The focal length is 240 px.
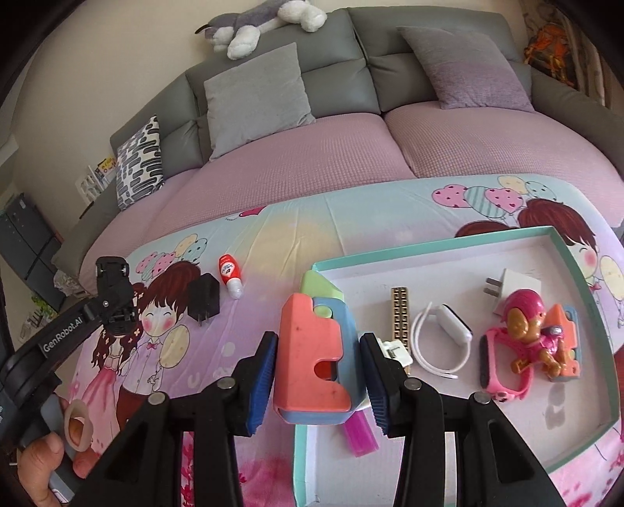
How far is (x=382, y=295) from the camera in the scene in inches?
9.09

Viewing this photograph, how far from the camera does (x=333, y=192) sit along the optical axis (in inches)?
14.99

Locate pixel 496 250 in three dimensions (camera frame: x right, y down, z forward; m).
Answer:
(0.197, -0.027, 0.208)

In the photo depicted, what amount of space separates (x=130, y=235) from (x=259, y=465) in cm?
88.1

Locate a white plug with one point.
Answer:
(511, 289)

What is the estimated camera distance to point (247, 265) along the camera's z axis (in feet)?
1.062

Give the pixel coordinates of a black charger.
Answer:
(203,300)

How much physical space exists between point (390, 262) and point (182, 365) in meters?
0.277

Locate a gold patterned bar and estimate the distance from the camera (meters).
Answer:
(400, 316), 0.190 meters

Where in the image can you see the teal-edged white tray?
(507,410)

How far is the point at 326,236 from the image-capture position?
0.308m

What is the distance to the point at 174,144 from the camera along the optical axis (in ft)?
2.869

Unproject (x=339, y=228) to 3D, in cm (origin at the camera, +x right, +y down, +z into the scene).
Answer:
(3.0, -6.1, 31.0)

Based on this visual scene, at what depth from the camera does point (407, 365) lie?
0.528 ft

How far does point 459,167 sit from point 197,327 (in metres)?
0.513

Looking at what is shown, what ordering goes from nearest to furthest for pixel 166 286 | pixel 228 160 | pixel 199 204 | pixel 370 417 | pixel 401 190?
pixel 370 417
pixel 401 190
pixel 166 286
pixel 199 204
pixel 228 160

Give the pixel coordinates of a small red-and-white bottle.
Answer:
(230, 275)

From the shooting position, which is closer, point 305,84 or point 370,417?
point 370,417

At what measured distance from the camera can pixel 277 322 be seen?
25.5 centimetres

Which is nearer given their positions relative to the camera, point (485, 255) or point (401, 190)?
point (485, 255)

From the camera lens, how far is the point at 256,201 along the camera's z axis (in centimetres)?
46.7

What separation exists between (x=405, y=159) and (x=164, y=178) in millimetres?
1089

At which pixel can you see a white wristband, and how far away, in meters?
(441, 339), 0.184 meters
